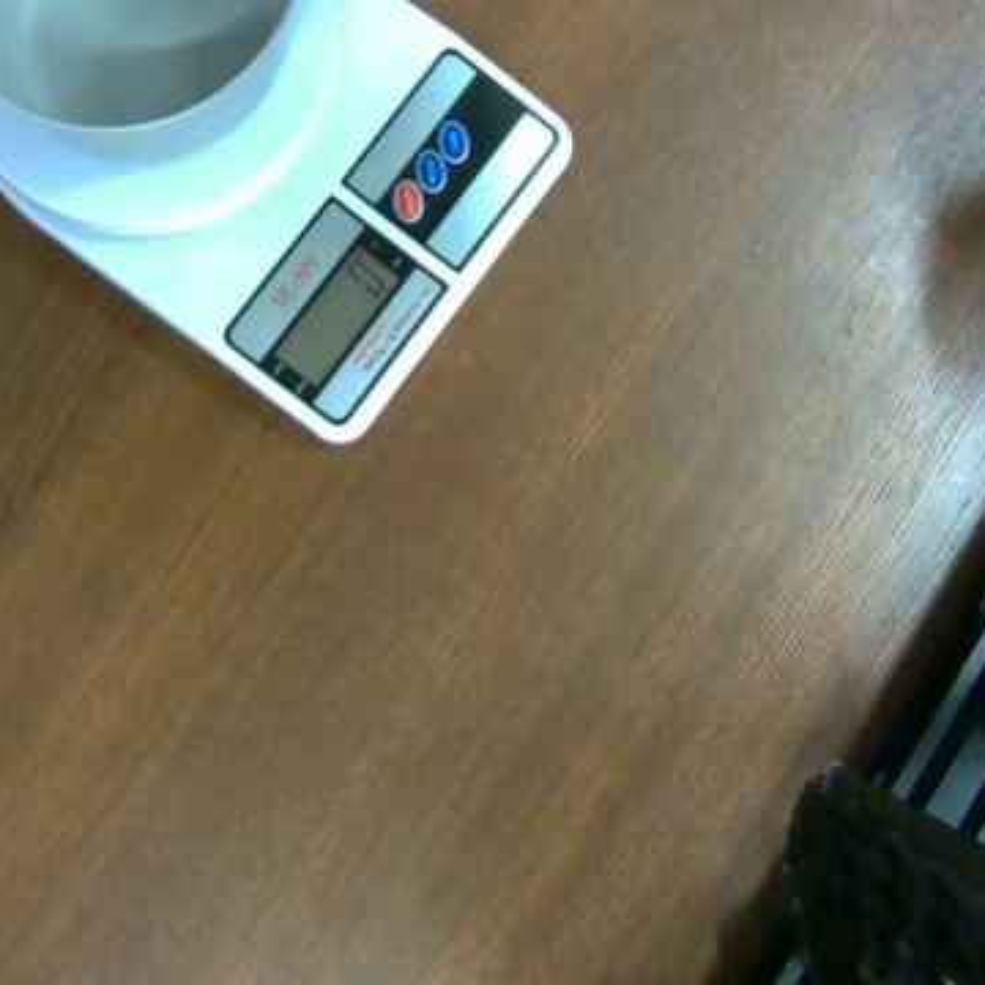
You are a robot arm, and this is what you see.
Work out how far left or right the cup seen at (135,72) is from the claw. Left: 9.1 centimetres.
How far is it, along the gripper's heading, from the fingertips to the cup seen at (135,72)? 27.8 centimetres.
